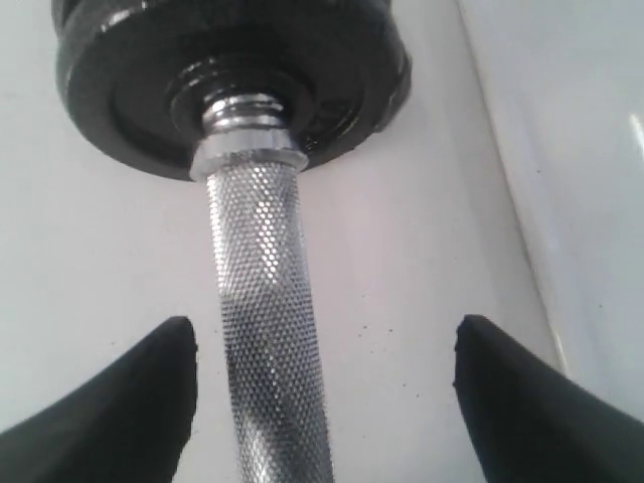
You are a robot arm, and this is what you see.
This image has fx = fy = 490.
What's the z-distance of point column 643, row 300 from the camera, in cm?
About 21.7 centimeters from the camera.

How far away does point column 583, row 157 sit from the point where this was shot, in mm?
That's 229 millimeters.

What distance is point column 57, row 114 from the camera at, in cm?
About 20.1 centimeters.

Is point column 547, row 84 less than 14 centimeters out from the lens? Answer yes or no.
No

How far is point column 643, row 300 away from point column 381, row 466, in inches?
Close to 5.3 inches.

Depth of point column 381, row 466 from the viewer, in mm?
Roughly 187 millimeters.

